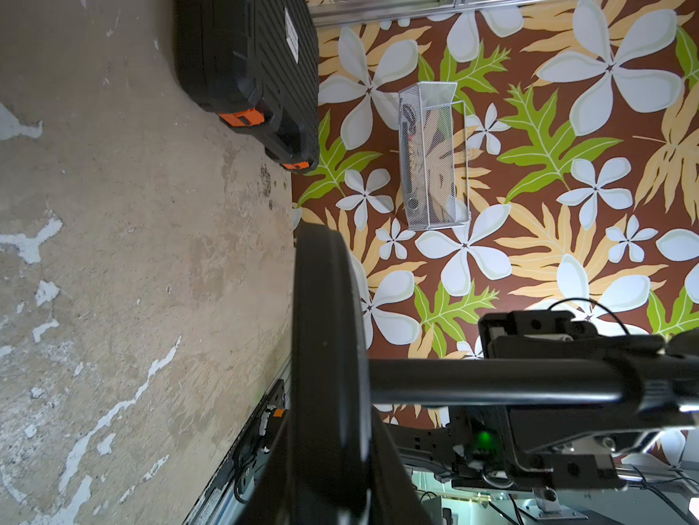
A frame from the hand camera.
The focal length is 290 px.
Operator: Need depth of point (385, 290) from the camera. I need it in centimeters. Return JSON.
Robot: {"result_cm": 77.0}
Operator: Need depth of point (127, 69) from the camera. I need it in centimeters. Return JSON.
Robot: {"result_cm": 24.3}
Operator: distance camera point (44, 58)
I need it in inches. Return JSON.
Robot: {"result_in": 7.1}
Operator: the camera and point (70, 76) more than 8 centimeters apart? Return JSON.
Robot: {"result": true}
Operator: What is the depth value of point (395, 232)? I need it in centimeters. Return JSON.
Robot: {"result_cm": 74.2}
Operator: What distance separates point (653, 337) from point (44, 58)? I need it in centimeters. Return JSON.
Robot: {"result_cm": 38.8}
